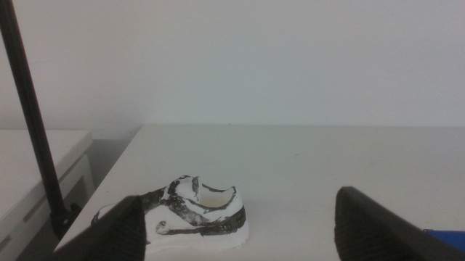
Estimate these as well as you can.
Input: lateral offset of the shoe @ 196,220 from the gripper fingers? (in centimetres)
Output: It comes to 4.3 cm left.
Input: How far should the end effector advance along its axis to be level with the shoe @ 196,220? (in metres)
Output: The shoe @ 196,220 is 0.195 m ahead.
